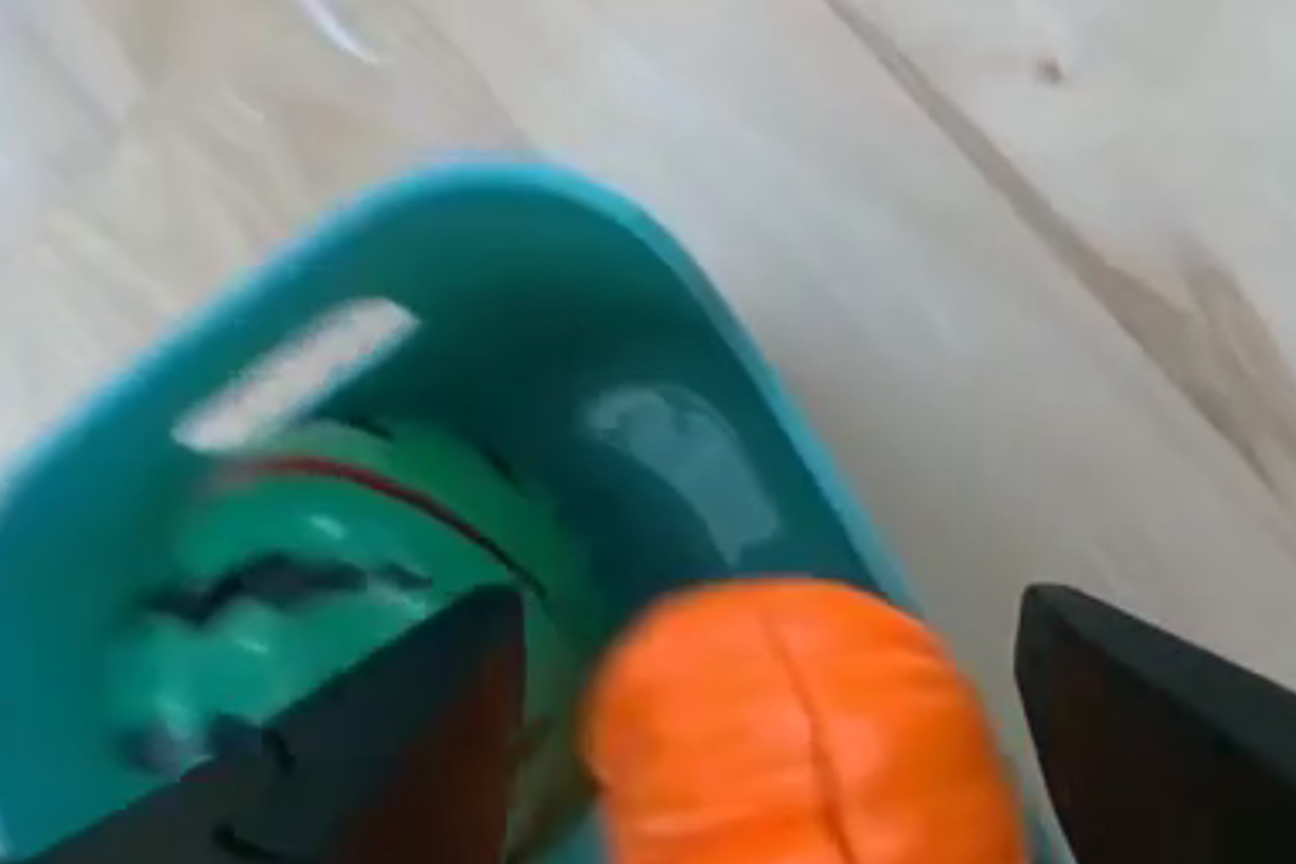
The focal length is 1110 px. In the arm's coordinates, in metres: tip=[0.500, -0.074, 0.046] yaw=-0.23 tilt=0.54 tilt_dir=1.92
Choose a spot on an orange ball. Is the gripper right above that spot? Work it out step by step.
Orange ball: pixel (794, 760)
Going straight down, the gripper lands at: (780, 644)
Error right in the picture ≈ 0.006 m
Error up in the picture ≈ -0.008 m
Picture right, in the arm's axes = (cos(yaw), sin(yaw)) = (cos(-0.23), sin(-0.23)) = (0.974, -0.228)
Picture up, in the arm's axes = (-sin(yaw), cos(yaw)) = (0.228, 0.974)
Move = error right × picture right + error up × picture up = 0.006 × (0.974, -0.228) + (-0.008) × (0.228, 0.974) = (0.004, -0.009) m
New position = tip + move = (0.500, -0.074) + (0.004, -0.009) = (0.504, -0.083) m
Distance to move = √(0.004² + (-0.009)²) = 0.010 m
Lined up (within 0.02 m)? 0.010 < 0.02, so yes
